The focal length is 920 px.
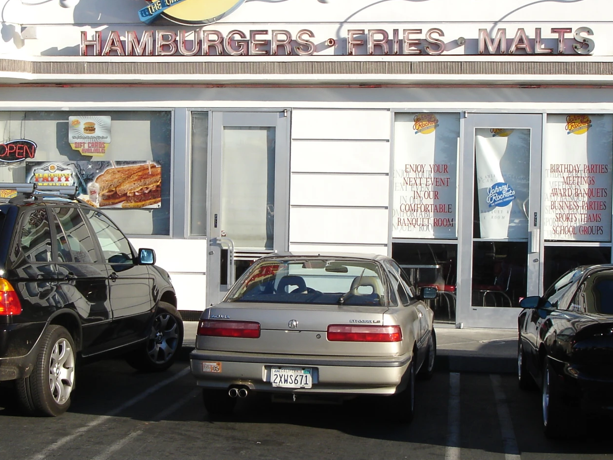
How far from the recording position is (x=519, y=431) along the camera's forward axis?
7566mm

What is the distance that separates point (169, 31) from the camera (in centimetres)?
1341

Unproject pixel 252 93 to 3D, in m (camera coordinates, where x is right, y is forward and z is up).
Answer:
(-0.78, 13.27, 1.97)

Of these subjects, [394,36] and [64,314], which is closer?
[64,314]

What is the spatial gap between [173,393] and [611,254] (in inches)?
271

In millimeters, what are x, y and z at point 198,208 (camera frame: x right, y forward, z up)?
(-1589, 13449, 314)

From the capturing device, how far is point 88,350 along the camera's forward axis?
814cm

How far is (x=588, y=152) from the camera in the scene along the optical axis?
12882 mm

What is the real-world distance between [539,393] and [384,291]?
255cm

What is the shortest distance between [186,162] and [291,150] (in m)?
1.55

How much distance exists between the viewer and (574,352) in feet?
21.7

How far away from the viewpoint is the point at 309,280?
807 centimetres

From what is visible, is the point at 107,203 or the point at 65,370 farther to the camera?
the point at 107,203

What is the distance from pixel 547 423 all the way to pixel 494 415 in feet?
3.80

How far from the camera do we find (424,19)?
13.1 meters

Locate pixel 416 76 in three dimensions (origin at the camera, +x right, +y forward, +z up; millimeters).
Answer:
(1526, 12737, 2128)

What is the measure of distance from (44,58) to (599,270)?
8.82 meters

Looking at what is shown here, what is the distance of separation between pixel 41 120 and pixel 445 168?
6.03 m

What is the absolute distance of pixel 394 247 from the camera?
517 inches

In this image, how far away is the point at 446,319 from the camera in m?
13.1
